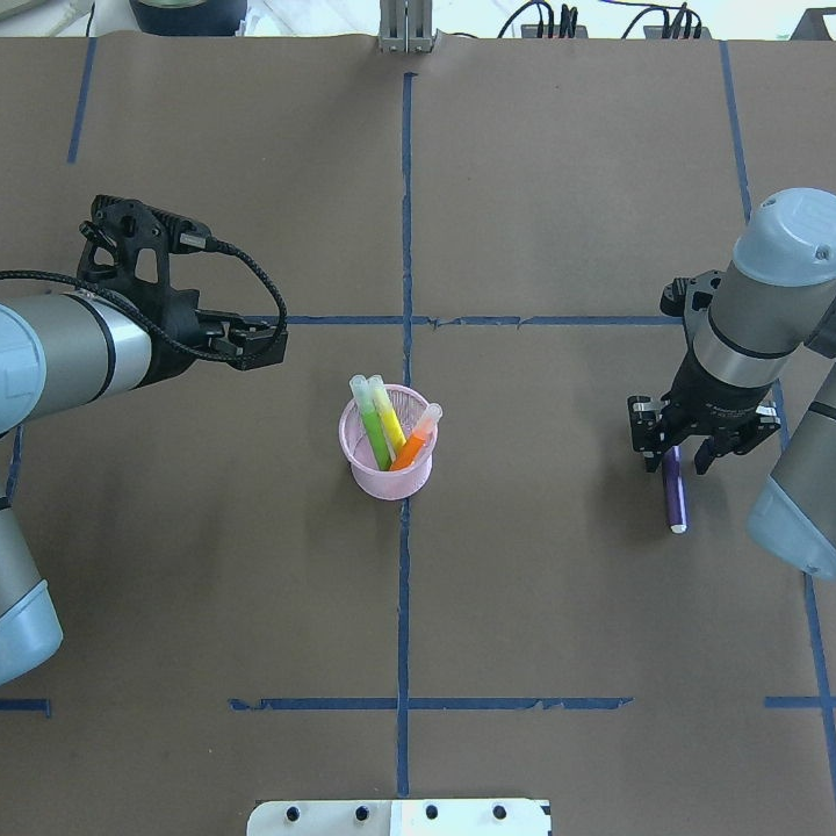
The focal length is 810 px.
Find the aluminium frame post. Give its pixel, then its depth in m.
(405, 26), 0.994 m
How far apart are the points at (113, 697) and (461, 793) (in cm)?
33.3
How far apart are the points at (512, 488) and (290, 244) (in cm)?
37.9
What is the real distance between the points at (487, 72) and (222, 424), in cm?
55.6
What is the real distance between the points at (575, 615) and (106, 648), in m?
0.448
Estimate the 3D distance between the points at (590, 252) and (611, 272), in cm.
3.4
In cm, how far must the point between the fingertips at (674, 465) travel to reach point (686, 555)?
9.2
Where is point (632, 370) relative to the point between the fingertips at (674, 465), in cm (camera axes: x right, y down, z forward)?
-3.0, -9.9, 4.9
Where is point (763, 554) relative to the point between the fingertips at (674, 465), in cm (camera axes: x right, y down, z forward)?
8.3, 8.8, -2.1
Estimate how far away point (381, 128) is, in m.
0.986
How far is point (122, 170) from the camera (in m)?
0.963
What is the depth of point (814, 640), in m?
0.783
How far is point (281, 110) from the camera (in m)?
0.996
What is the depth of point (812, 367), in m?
0.887
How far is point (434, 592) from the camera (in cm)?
79.3
